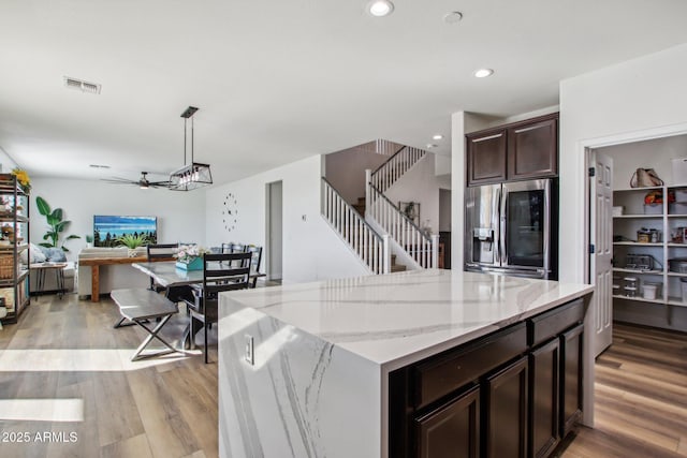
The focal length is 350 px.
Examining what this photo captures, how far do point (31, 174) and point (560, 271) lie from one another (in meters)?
11.0

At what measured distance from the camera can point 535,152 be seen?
3436mm

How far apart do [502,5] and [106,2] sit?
2.43 m

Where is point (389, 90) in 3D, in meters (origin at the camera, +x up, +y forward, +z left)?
(1.39, 3.50, -0.46)

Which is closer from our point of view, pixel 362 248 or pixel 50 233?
pixel 362 248

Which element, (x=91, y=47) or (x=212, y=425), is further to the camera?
(x=91, y=47)

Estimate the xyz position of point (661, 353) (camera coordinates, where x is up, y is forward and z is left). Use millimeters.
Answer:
(-1179, 3301, -3013)

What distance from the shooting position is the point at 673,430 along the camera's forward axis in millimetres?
2070

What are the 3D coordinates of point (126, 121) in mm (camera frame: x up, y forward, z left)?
(1374, 4461, 2781)

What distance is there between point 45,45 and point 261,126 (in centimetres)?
238

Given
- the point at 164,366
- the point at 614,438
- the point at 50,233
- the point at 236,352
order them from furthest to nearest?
the point at 50,233
the point at 164,366
the point at 614,438
the point at 236,352

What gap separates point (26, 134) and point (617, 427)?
7.29 meters

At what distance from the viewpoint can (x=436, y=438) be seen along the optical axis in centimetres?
103

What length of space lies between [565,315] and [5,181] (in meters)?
6.15

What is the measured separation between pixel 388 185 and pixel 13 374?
6.50 meters

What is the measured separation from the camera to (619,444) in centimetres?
193

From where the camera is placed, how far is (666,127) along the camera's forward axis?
2.71m

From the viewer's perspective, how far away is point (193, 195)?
36.7 feet

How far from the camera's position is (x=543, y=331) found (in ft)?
5.20

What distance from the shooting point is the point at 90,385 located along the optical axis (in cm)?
262

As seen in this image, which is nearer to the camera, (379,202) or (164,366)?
(164,366)

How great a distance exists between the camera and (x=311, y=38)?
2541 mm

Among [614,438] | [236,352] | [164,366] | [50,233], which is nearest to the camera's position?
[236,352]
